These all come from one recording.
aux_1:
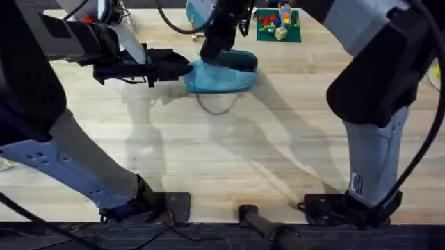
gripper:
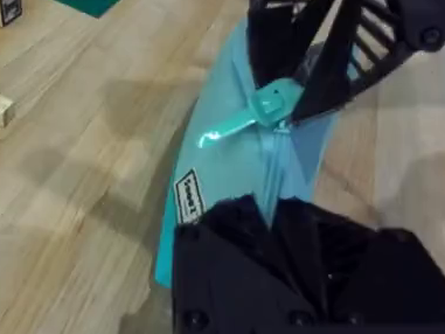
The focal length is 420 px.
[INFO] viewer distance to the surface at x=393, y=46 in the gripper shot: 18.1 cm
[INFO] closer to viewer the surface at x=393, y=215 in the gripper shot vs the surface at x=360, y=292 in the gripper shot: the surface at x=360, y=292 in the gripper shot
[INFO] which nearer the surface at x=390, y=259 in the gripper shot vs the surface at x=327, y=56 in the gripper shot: the surface at x=390, y=259 in the gripper shot
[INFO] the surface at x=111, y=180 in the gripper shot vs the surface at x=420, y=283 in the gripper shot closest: the surface at x=420, y=283 in the gripper shot
